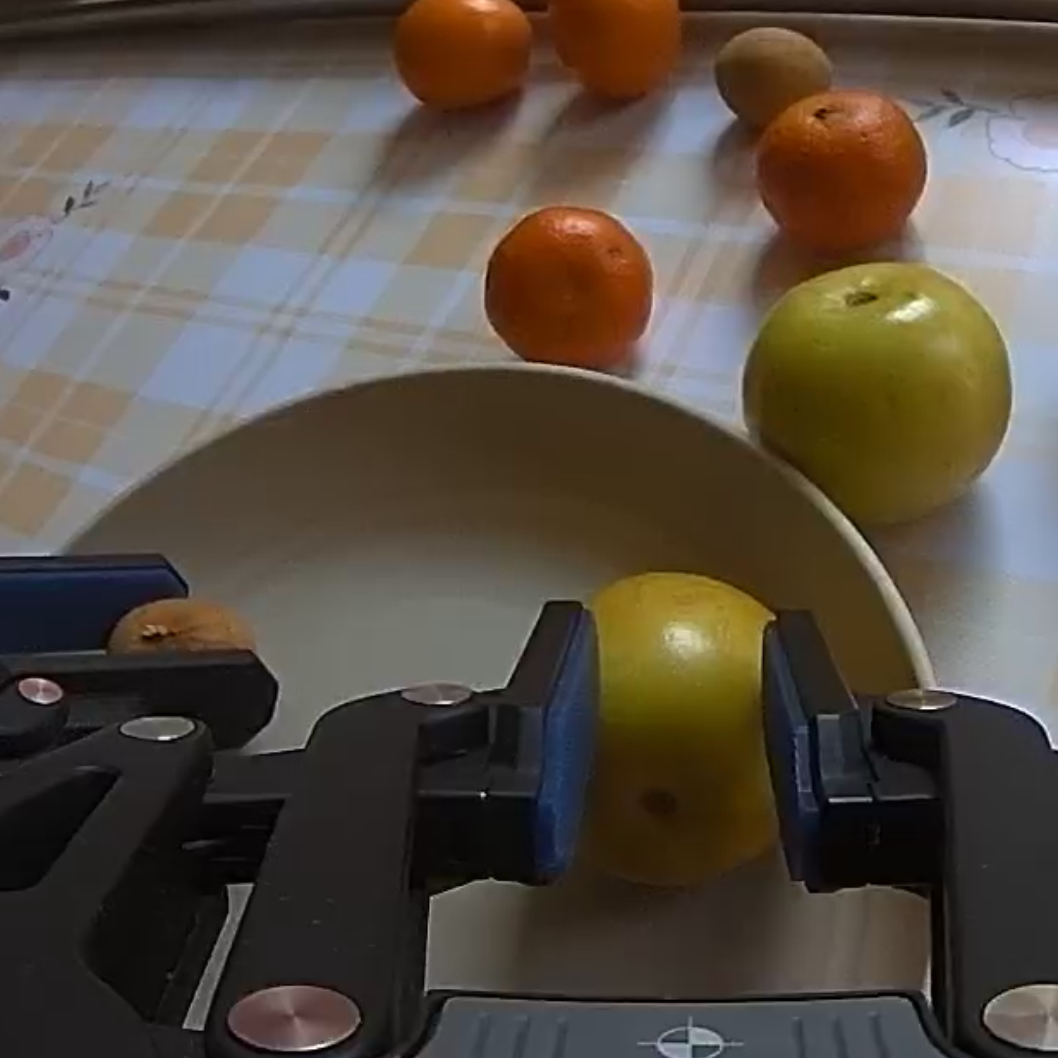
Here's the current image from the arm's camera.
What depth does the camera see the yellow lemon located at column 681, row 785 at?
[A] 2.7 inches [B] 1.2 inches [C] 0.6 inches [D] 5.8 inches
D

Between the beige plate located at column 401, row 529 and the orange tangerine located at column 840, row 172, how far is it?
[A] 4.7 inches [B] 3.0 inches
A

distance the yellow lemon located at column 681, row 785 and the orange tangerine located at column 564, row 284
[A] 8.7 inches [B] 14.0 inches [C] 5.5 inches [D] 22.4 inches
C

